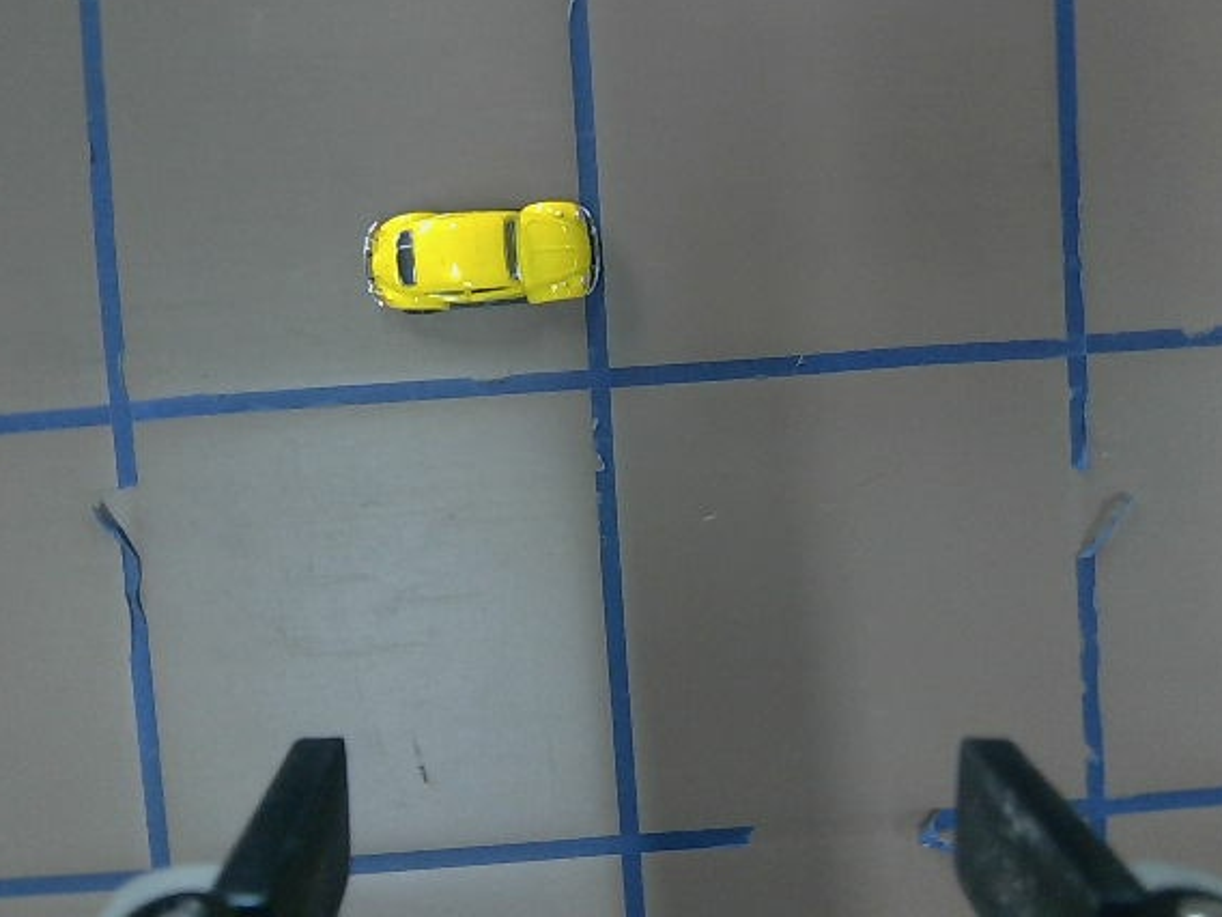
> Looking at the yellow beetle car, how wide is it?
roughly 2 inches
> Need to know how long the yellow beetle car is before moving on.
roughly 4 inches
